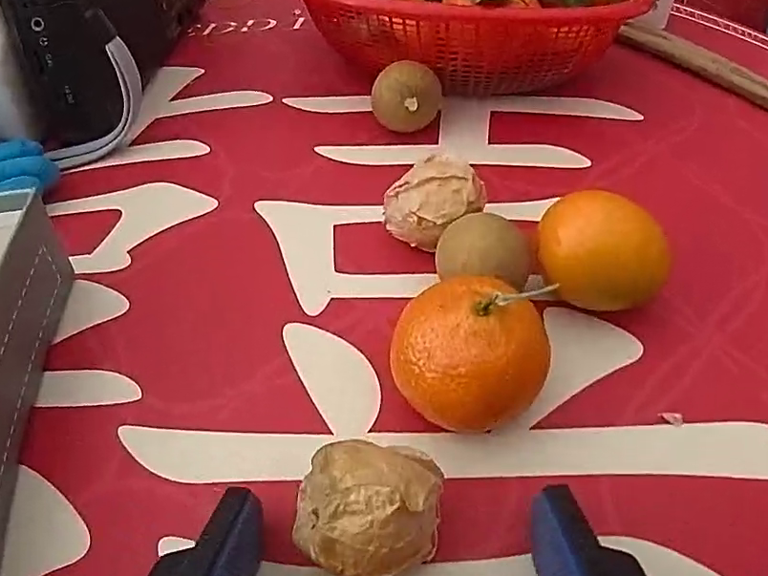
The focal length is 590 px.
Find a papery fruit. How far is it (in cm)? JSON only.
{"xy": [369, 511], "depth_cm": 10.1}
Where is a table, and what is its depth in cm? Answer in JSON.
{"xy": [744, 237], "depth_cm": 17.9}
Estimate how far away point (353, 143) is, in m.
0.206
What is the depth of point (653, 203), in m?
0.187
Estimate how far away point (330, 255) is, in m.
0.171
